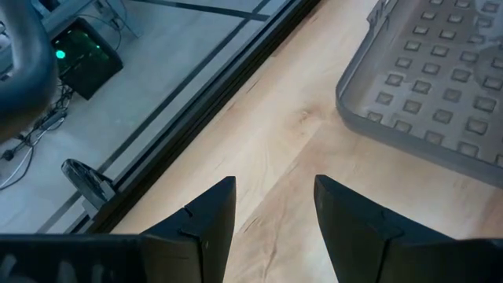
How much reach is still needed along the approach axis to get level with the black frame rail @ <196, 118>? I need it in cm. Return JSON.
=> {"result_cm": 12.6}
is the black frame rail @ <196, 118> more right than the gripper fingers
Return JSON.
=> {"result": false}
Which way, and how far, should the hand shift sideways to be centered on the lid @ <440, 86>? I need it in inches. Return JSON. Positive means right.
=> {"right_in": 4.5}
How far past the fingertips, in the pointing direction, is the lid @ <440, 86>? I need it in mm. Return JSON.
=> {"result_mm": 75}
